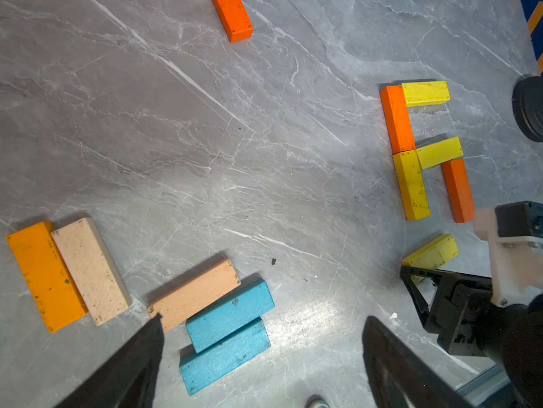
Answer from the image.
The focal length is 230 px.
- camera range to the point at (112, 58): 23.5 cm
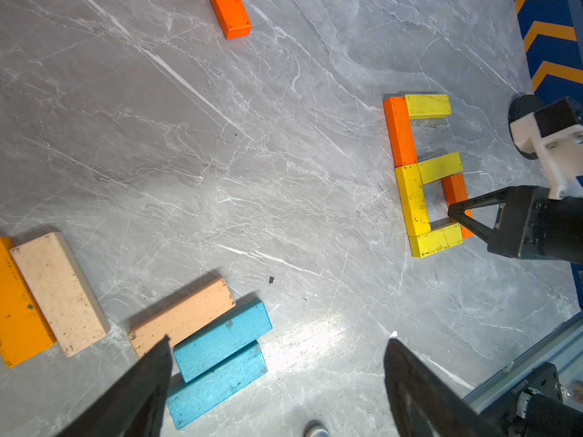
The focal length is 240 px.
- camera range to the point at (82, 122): 20.8 cm
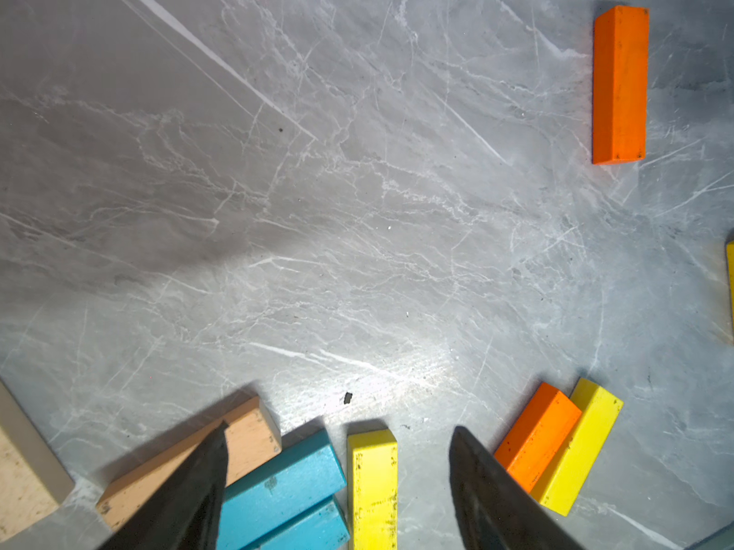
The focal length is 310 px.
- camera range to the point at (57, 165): 13.4 cm
